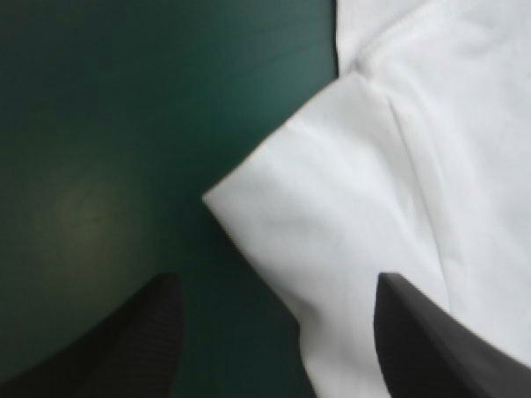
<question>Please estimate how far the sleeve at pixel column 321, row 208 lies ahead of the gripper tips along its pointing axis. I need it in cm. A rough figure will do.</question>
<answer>6</answer>
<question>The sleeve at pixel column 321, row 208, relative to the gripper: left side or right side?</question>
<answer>right</answer>
